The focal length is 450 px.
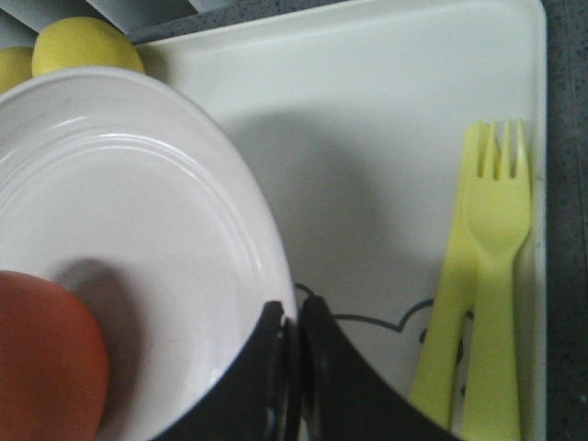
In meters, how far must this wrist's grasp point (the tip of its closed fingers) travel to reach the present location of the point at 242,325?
0.030

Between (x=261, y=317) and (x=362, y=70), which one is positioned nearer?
(x=261, y=317)

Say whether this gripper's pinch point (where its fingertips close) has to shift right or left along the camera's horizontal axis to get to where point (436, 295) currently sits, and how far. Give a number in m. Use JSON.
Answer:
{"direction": "right", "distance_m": 0.052}

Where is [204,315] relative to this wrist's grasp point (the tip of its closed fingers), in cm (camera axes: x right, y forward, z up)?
(-3.1, 3.2, -0.3)

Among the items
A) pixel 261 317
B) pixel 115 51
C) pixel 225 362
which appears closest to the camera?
pixel 261 317

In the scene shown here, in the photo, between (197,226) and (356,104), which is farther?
(356,104)

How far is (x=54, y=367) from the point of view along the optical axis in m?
0.137

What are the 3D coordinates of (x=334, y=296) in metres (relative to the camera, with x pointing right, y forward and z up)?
(0.017, 0.197, -0.037)

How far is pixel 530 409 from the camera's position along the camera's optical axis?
0.151 metres

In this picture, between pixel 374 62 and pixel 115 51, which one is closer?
pixel 374 62

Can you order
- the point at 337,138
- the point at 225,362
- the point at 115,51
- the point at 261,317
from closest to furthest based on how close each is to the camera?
the point at 261,317, the point at 225,362, the point at 337,138, the point at 115,51

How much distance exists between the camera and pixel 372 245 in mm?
197

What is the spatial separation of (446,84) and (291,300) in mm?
144

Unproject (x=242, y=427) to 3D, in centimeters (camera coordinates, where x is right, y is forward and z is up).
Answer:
(-0.8, 6.4, -3.1)

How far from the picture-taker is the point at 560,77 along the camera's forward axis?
7.38 inches

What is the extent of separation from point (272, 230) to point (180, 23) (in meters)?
0.247

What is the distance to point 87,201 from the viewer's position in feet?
0.570

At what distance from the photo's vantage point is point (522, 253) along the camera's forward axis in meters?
0.168

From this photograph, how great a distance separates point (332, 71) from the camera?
9.58 inches

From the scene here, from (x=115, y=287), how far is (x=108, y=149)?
5.2cm

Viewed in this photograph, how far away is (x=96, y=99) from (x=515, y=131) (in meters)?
0.162

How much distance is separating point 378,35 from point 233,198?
0.471ft

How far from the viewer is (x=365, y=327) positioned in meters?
0.185

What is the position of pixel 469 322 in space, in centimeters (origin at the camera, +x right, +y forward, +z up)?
(6.2, 16.3, -4.0)

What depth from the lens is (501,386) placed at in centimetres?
15.0

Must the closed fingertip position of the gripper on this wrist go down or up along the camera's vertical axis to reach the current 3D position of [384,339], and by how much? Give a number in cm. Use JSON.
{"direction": "down", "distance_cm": 1.9}

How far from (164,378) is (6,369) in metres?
0.046
